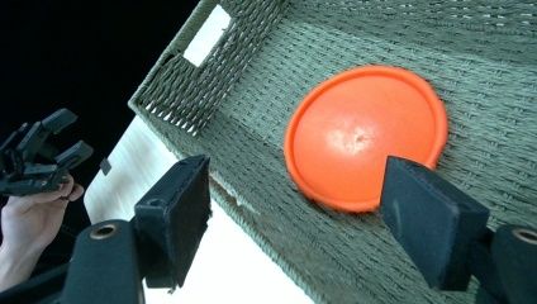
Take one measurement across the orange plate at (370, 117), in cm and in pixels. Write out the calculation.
Actual size ≈ 14.7 cm
Edges: (295, 182), (431, 88)
Size in the image = √((431 − 295)² + (182 − 88)²) = 165 px
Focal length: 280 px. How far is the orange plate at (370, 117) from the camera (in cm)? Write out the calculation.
Depth = focal length × actual size ÷ size in the image = 280 × 14.7 ÷ 165 = 24.9 cm
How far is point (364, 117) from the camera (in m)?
0.27
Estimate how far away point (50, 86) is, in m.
0.76
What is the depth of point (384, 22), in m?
0.31
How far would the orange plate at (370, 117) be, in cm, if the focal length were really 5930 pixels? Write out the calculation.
Depth = focal length × actual size ÷ size in the image = 5930 × 14.7 ÷ 165 = 528.3 cm
